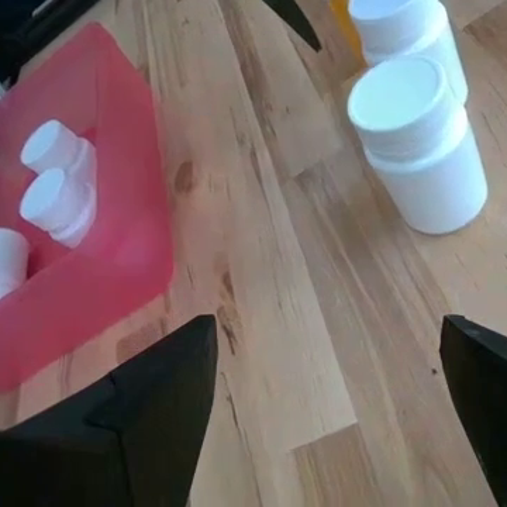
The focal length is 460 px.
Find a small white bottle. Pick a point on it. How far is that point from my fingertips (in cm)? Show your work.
Where the fingertips would meet: pixel (338, 332), depth ≈ 10.9 cm
Small white bottle: pixel (404, 106), depth ≈ 15.5 cm
Ahead = object depth − fingertip depth = 15.5 − 10.9 = 4.6 cm
Right of the fingertips ≈ 2.7 cm
Down from the fingertips ≈ -6.9 cm
Total distance = √(ahead² + right² + down²) = √(4.6² + 2.7² + (-6.9)²) = 8.7 cm
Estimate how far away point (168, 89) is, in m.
0.399
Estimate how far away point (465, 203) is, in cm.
18.7
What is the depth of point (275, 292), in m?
0.238
